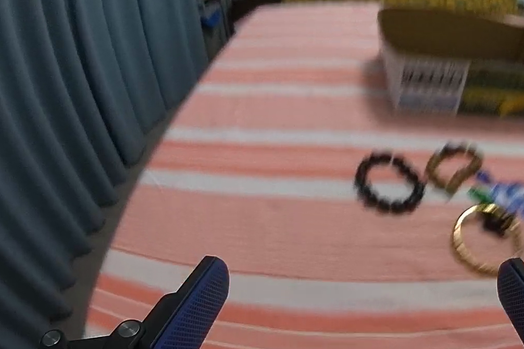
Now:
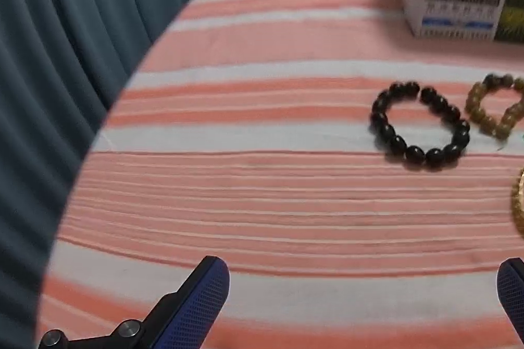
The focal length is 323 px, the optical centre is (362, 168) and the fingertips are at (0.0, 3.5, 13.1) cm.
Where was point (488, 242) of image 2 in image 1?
[432, 263]
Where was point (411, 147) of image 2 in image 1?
[382, 198]
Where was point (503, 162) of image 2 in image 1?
[449, 209]
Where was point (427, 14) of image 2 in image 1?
[403, 95]
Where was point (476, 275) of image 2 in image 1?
[422, 283]
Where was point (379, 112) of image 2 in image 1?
[361, 173]
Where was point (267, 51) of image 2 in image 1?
[279, 121]
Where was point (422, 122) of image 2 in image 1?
[391, 180]
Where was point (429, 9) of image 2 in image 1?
[405, 92]
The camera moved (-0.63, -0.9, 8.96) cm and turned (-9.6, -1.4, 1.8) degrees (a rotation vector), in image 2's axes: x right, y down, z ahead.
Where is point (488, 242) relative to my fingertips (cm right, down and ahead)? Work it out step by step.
Same point in image 1: (432, 263)
Lens distortion: too large to triangulate
Estimated depth ≈ 16.6 cm
Right of the camera ≈ 7.0 cm
Down from the camera ≈ 4.1 cm
Offset = (right, down, depth) − fingertips = (7.0, 4.1, 16.6) − (0.0, 3.5, 13.1) = (7.0, 0.6, 3.5) cm
If I closed now, would that point be between the fingertips? no
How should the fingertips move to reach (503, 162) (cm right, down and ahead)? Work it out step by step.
Same point in image 1: (449, 209)
Lens distortion: too large to triangulate
Estimated depth ≈ 20.2 cm
Right of the camera ≈ 9.5 cm
Down from the camera ≈ -0.4 cm
Offset = (right, down, depth) − fingertips = (9.5, -0.4, 20.2) − (0.0, 3.5, 13.1) = (9.5, -3.9, 7.1) cm
If I closed now, would that point be between the fingertips? no
